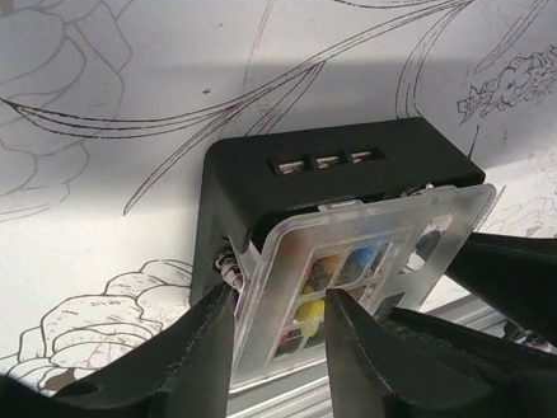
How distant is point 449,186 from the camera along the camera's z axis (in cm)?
15.3

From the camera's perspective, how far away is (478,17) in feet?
0.530

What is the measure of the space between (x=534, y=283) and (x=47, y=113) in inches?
6.62

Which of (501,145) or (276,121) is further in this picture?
(501,145)

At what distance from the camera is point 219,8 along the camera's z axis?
0.398 ft

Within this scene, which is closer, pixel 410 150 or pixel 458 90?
pixel 410 150

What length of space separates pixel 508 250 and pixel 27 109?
6.18 inches

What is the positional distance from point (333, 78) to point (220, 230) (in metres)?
0.058

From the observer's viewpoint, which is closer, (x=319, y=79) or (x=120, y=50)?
(x=120, y=50)

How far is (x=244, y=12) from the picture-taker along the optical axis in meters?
0.125

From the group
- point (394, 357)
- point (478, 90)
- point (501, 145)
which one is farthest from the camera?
point (501, 145)

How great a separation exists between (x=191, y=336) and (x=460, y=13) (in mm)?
128

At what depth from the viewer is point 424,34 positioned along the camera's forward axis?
6.16 inches

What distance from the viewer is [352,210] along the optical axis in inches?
5.32

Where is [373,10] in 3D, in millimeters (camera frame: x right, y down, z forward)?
(27, -55, 142)

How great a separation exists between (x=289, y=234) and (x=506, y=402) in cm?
9.2

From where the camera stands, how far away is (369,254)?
0.504ft

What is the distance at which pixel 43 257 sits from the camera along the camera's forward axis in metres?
0.149

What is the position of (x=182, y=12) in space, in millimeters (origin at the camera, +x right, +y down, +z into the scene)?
(-22, -46, 118)

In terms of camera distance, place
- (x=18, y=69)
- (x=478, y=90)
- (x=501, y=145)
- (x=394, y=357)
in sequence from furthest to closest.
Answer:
1. (x=501, y=145)
2. (x=478, y=90)
3. (x=18, y=69)
4. (x=394, y=357)

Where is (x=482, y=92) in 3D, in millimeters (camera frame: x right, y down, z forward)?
(77, -44, 190)

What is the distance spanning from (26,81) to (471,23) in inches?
5.21

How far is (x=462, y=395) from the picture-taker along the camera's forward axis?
0.224 ft
